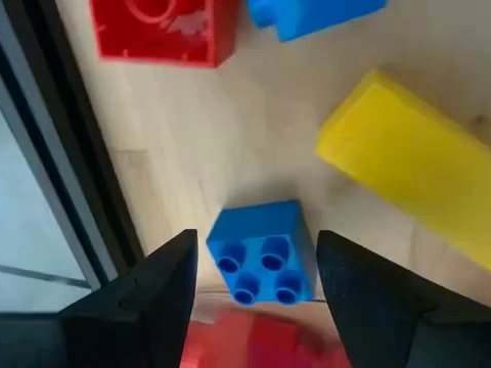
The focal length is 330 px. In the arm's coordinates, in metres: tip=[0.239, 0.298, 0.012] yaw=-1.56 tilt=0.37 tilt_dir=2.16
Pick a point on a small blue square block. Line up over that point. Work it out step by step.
Small blue square block: pixel (263, 254)
Going straight down, the gripper lands at: (263, 244)
Error right in the image ~ 0.001 m
Error up in the image ~ 0.001 m
Image right, in the arm's axes = (cos(yaw), sin(yaw)) = (cos(-1.56), sin(-1.56)) = (0.011, -1.000)
Image up, in the arm's axes = (-sin(yaw), cos(yaw)) = (1.000, 0.011)
Move = error right * image right + error up * image up = 0.001 * (0.011, -1.000) + 0.001 * (1.000, 0.011) = (0.001, -0.001) m
Target = tip + move = (0.239, 0.298) + (0.001, -0.001) = (0.240, 0.297) m
Length of the move = sqrt(0.001**2 + (-0.001)**2) = 0.001 m
Lined up before moving (within 0.02 m)? 0.001 < 0.02, so yes
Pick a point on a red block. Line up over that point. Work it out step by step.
Red block: pixel (164, 30)
Going straight down, the gripper lands at: (263, 244)
Error right in the image ~ -0.027 m
Error up in the image ~ 0.064 m
Image right, in the arm's axes = (cos(yaw), sin(yaw)) = (cos(-1.56), sin(-1.56)) = (0.011, -1.000)
Image up, in the arm's axes = (-sin(yaw), cos(yaw)) = (1.000, 0.011)
Move = error right * image right + error up * image up = -0.027 * (0.011, -1.000) + 0.064 * (1.000, 0.011) = (0.064, 0.028) m
Target = tip + move = (0.239, 0.298) + (0.064, 0.028) = (0.303, 0.326) m
Length of the move = sqrt(0.064**2 + 0.028**2) = 0.070 m
Lined up before moving (within 0.02 m)? 0.070 >= 0.02, so no
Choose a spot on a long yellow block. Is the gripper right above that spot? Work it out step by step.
Long yellow block: pixel (445, 186)
Going straight down, the gripper lands at: (263, 244)
Error right in the image ~ 0.046 m
Error up in the image ~ 0.030 m
Image right, in the arm's axes = (cos(yaw), sin(yaw)) = (cos(-1.56), sin(-1.56)) = (0.011, -1.000)
Image up, in the arm's axes = (-sin(yaw), cos(yaw)) = (1.000, 0.011)
Move = error right * image right + error up * image up = 0.046 * (0.011, -1.000) + 0.030 * (1.000, 0.011) = (0.031, -0.046) m
Target = tip + move = (0.239, 0.298) + (0.031, -0.046) = (0.270, 0.252) m
Length of the move = sqrt(0.031**2 + (-0.046)**2) = 0.055 m
Lined up (within 0.02 m)? 0.055 >= 0.02, so no
